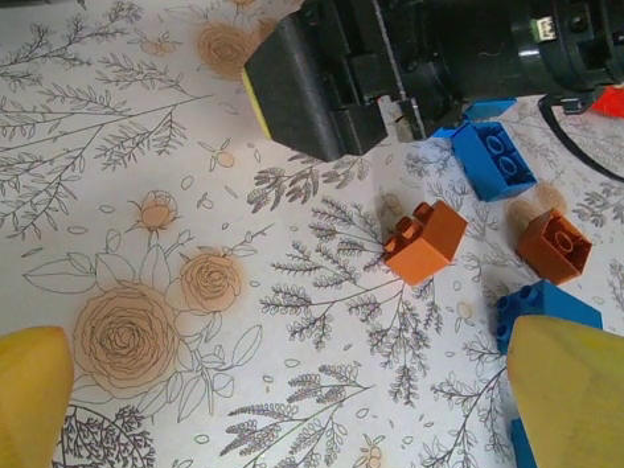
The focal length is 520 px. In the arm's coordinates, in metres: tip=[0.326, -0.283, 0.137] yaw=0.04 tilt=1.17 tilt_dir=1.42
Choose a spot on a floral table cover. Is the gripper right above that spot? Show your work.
Floral table cover: at (65, 161)
Where the gripper would land: (151, 453)
Error right in the picture ≈ -0.055 m
Error up in the picture ≈ 0.108 m
Picture right, in the arm's axes = (cos(yaw), sin(yaw)) = (cos(0.04), sin(0.04)) = (0.999, 0.040)
Picture up, in the arm's axes = (-sin(yaw), cos(yaw)) = (-0.040, 0.999)
Move = error right × picture right + error up × picture up = -0.055 × (0.999, 0.040) + 0.108 × (-0.040, 0.999) = (-0.059, 0.106) m
New position = tip + move = (0.326, -0.283) + (-0.059, 0.106) = (0.267, -0.177) m
Distance to move = √((-0.059)² + 0.106²) = 0.121 m
Lined up (within 0.02 m)? 0.121 ≥ 0.02, so no
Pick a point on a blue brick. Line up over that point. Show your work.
Blue brick: at (500, 175)
Where the gripper would land: (151, 453)
Error right in the picture ≈ 0.182 m
Error up in the picture ≈ 0.154 m
Picture right, in the arm's axes = (cos(yaw), sin(yaw)) = (cos(0.04), sin(0.04)) = (0.999, 0.040)
Picture up, in the arm's axes = (-sin(yaw), cos(yaw)) = (-0.040, 0.999)
Move = error right × picture right + error up × picture up = 0.182 × (0.999, 0.040) + 0.154 × (-0.040, 0.999) = (0.176, 0.161) m
New position = tip + move = (0.326, -0.283) + (0.176, 0.161) = (0.502, -0.122) m
Distance to move = √(0.176² + 0.161²) = 0.239 m
Already lined up (within 0.02 m)? 0.239 ≥ 0.02, so no
